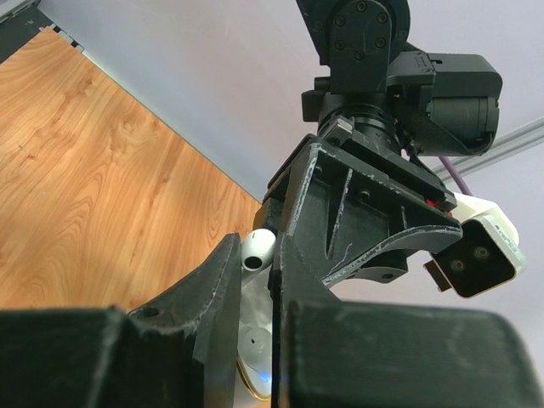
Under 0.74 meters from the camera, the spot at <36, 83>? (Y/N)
Y
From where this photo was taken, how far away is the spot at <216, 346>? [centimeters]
7.7
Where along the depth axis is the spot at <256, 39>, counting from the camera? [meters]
0.606
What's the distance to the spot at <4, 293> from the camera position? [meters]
0.349
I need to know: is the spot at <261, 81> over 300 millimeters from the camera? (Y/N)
Y
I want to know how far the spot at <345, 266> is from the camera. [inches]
6.4
